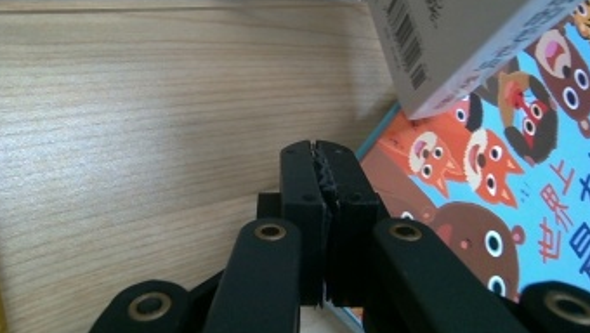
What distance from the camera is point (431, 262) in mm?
66

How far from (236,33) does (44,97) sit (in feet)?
0.214

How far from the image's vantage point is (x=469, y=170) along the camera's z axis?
144mm

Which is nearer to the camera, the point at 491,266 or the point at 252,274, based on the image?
the point at 252,274

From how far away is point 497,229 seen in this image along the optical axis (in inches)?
5.68

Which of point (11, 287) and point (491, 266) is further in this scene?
point (491, 266)

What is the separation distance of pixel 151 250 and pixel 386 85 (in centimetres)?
11.3

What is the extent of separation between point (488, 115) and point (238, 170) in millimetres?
105

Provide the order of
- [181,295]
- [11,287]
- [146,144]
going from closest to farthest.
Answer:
[181,295]
[11,287]
[146,144]

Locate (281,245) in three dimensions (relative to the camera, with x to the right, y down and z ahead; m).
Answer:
(-0.002, 0.014, 0.069)

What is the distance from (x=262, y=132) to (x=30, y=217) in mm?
72

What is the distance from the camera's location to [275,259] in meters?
0.066

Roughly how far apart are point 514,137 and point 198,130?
129 millimetres

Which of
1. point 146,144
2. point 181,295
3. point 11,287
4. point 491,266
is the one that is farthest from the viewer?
point 491,266

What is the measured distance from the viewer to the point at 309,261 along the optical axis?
79 mm

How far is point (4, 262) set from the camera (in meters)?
0.089

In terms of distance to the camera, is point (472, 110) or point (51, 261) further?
point (472, 110)

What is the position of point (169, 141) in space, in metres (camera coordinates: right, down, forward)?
(-0.039, -0.008, 0.114)

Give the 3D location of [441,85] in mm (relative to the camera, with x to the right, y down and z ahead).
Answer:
(41, -23, 108)

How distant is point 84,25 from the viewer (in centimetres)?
10.9

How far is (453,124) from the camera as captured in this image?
146mm

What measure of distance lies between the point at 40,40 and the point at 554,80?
21.3 cm

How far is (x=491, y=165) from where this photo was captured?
151 millimetres
